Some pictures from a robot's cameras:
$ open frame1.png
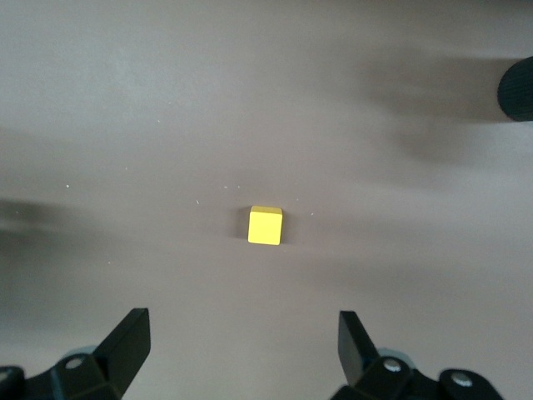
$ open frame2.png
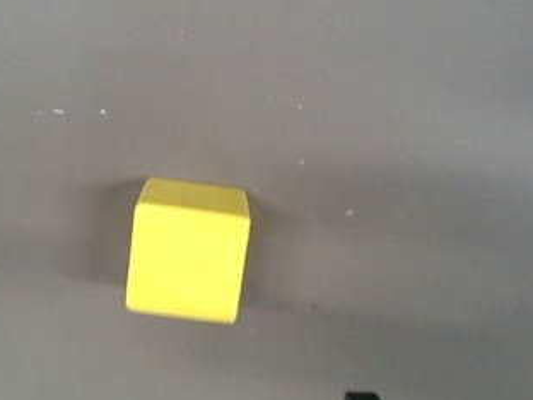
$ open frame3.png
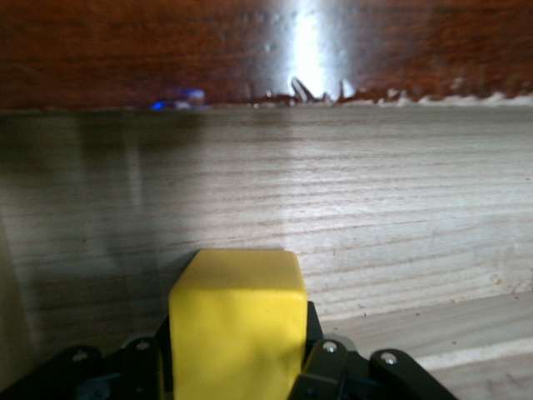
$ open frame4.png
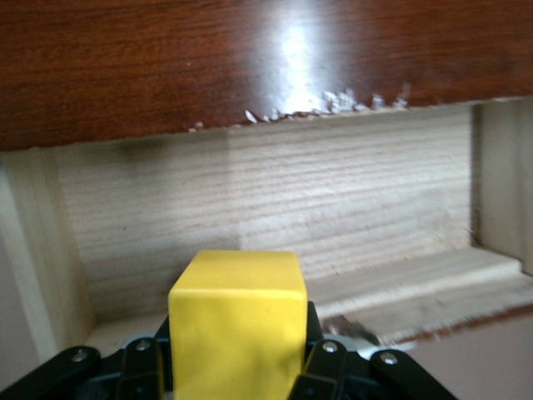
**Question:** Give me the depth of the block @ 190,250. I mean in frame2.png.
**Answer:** 11.3 inches.

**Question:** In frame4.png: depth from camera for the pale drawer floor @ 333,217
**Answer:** 9.4 inches.

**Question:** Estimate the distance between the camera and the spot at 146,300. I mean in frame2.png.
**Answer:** 11.5 inches.

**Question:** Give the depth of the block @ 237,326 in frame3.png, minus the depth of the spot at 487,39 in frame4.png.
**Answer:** -1.3 inches.

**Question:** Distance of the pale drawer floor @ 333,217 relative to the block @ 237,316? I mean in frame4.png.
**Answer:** 5.3 inches.

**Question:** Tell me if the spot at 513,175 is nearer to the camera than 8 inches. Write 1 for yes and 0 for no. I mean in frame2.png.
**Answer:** 0

